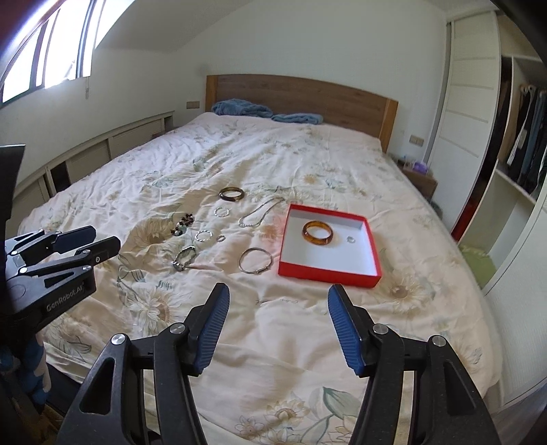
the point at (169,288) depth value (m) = 0.334
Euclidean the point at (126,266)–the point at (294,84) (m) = 1.927
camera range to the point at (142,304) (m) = 0.291
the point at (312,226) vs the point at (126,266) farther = point at (312,226)
